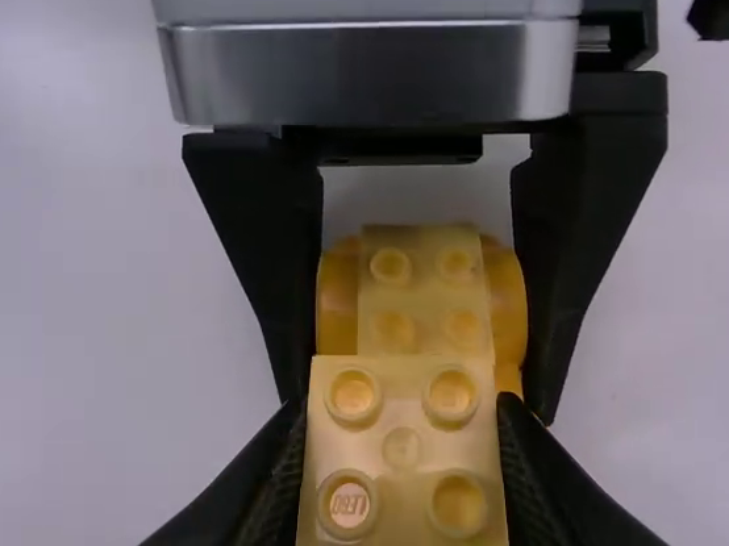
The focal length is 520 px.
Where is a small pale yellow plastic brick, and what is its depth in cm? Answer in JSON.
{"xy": [402, 461], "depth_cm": 8.3}
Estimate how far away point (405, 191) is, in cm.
19.4
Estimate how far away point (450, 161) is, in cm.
16.5
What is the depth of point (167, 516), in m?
0.13
